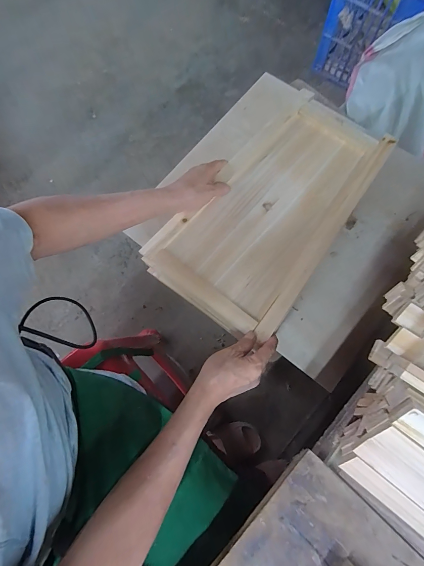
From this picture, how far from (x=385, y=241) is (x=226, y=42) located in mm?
1338

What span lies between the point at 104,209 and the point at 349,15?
1.171m

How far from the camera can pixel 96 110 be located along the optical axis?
1319 millimetres

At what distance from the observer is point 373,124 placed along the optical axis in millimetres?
769

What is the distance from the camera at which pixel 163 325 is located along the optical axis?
1050 millimetres

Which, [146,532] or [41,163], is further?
[41,163]

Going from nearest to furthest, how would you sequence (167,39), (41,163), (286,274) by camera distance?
(286,274), (41,163), (167,39)

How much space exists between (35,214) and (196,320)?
730 mm

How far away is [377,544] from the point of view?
0.282 meters

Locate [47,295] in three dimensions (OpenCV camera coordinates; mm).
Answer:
(-593, 46, 1032)

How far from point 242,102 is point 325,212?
0.468 m

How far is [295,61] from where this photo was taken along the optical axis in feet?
4.926

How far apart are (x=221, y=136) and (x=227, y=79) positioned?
796mm

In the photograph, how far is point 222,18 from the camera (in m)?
1.437

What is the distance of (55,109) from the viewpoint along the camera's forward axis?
132.9cm

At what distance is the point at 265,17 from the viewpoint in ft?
4.652

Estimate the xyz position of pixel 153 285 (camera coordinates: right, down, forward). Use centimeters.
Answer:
(-22.0, 1.1, 107.4)

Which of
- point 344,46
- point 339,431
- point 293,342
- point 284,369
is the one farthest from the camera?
point 344,46

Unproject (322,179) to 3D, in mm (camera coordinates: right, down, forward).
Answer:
(201, -187, 516)

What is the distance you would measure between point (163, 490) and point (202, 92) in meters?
1.537

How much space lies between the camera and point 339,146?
0.533 metres

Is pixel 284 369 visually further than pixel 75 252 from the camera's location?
No

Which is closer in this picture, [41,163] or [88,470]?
[88,470]
